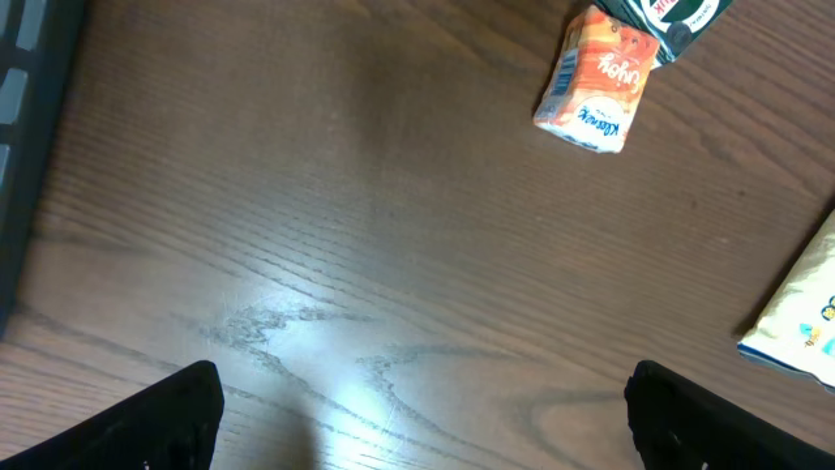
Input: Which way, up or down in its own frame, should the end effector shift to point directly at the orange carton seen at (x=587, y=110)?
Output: up
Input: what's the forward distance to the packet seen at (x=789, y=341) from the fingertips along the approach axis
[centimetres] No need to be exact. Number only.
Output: 18
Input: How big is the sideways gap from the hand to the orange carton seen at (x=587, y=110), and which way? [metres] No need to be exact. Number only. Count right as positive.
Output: 0.10
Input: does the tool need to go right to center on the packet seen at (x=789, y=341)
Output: Yes.
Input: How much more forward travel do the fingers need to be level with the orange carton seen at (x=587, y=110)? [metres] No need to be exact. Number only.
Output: 0.19
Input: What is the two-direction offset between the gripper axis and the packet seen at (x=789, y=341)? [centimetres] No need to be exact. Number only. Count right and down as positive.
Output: [29, 14]
